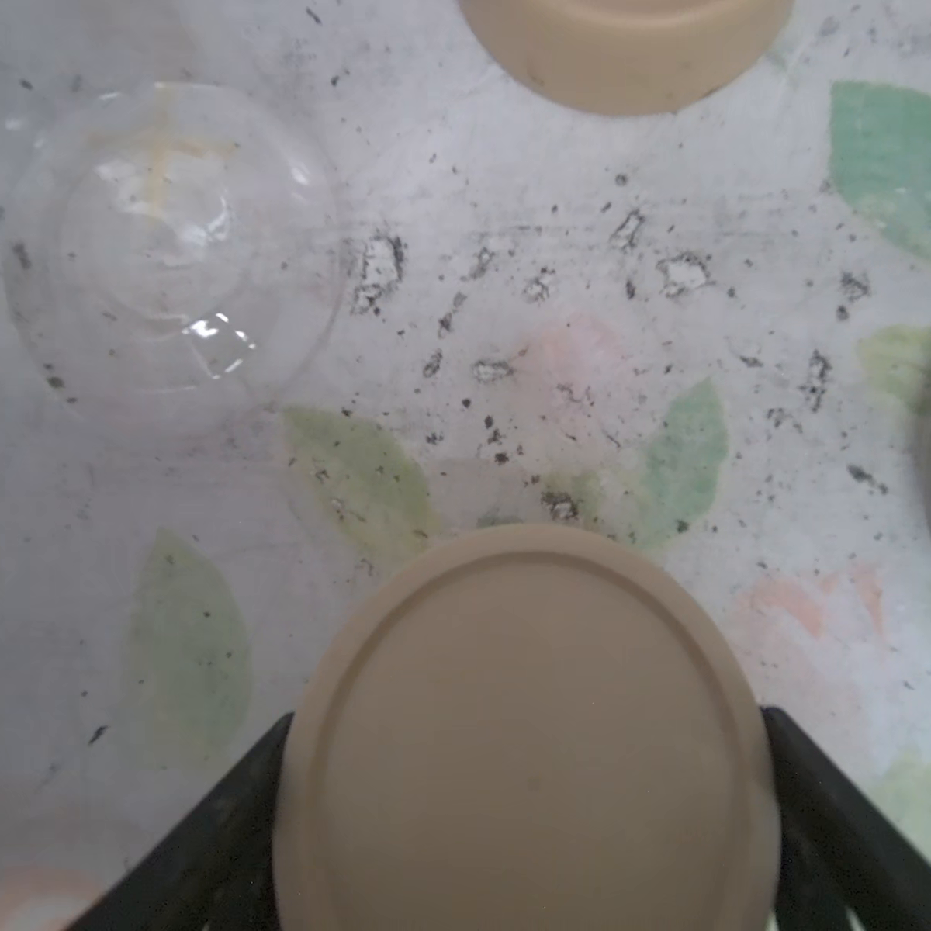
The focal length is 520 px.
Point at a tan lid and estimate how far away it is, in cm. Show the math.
Pixel: (528, 773)
Opposite edges: (292, 728), (763, 728)
Apparent size = 763 − 292 = 471 px
Actual size ≈ 7.1 cm
Depth = focal length × actual size ÷ apparent size = 520 × 7.1 ÷ 471 = 7.8 cm
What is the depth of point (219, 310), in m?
0.113
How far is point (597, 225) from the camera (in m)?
0.112
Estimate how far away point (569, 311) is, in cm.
11.1
